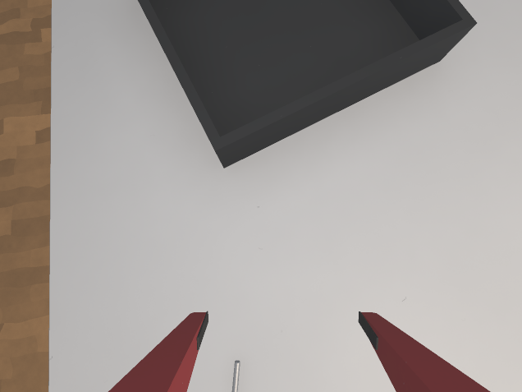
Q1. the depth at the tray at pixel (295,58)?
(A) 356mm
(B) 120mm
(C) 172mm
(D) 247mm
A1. (C) 172mm

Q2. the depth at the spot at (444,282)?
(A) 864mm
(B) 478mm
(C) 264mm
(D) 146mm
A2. (D) 146mm

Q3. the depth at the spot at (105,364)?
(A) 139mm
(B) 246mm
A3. (A) 139mm

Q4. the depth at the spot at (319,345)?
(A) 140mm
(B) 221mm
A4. (A) 140mm

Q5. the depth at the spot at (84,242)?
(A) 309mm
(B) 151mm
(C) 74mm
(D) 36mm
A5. (B) 151mm

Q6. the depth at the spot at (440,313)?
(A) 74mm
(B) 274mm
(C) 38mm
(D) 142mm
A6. (D) 142mm

